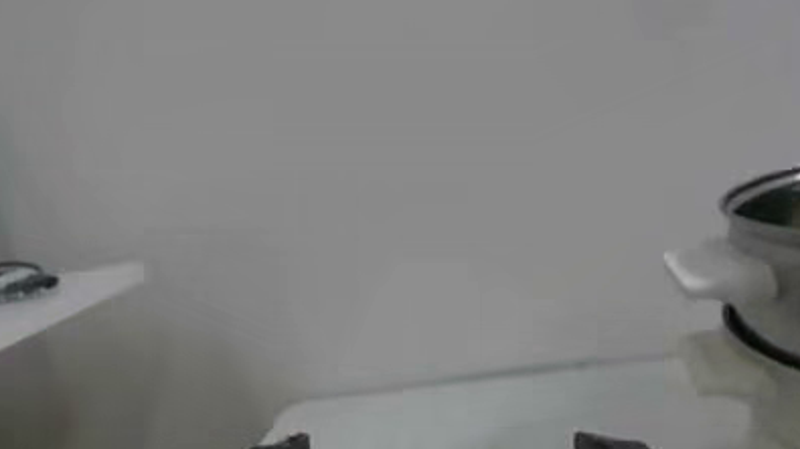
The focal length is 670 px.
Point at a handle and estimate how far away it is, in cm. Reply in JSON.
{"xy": [715, 274], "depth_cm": 35.9}
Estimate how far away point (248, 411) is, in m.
0.82
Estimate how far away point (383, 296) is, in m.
0.76
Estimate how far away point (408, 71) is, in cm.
69.5
